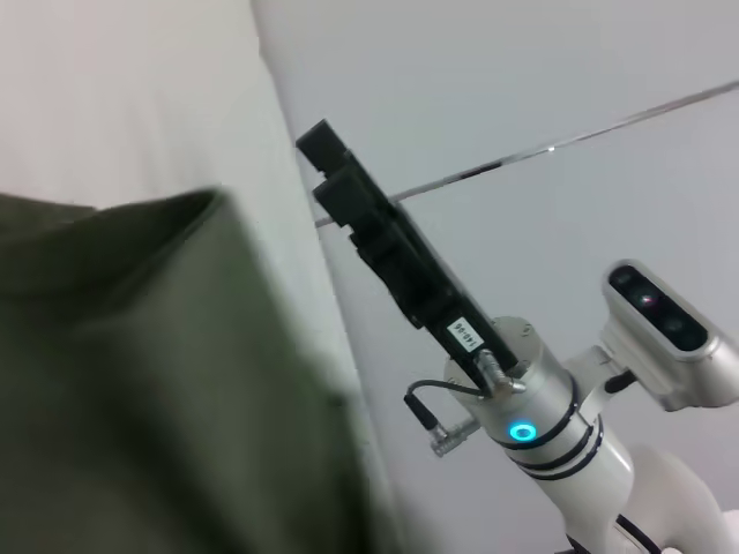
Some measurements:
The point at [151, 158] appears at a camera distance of 37.8 centimeters.
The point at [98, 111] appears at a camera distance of 33.6 centimeters.
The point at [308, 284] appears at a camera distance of 62.2 centimeters.
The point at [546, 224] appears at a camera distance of 67.3 centimeters.
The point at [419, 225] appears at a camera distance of 69.5 centimeters.
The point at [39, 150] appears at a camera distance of 27.8 centimeters.
